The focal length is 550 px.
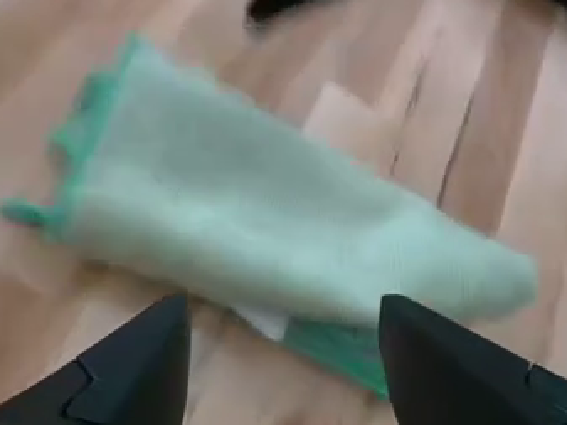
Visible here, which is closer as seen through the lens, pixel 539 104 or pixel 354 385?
pixel 354 385

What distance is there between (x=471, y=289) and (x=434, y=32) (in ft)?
0.662

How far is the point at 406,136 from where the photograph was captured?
34.3 centimetres

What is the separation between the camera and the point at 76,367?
6.9 centimetres

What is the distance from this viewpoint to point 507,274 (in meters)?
0.287

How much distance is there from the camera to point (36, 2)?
11.13 inches

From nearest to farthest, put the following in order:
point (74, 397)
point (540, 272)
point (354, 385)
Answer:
1. point (74, 397)
2. point (354, 385)
3. point (540, 272)

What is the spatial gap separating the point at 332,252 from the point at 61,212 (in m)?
0.126

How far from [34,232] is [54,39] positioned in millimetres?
108

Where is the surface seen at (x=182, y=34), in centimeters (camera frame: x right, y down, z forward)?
(-5.8, -10.2, 31.0)

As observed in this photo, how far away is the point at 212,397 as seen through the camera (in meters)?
0.238

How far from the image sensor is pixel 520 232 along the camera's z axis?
34.7 cm

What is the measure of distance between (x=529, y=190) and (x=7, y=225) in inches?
12.26

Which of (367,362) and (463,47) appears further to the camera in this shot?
(463,47)

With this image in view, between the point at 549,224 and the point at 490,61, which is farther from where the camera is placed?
the point at 490,61

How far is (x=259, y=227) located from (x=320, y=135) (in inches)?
3.46

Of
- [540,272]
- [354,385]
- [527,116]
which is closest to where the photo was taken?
[354,385]

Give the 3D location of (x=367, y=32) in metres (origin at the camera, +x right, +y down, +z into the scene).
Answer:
(0.055, -0.119, 0.368)

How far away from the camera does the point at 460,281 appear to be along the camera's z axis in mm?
278

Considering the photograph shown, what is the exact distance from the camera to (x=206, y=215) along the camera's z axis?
0.245 meters

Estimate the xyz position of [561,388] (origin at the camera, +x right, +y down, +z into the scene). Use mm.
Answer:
(34, 22, 69)

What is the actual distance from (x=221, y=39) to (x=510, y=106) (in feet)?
0.687

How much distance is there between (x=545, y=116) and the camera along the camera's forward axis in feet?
1.321
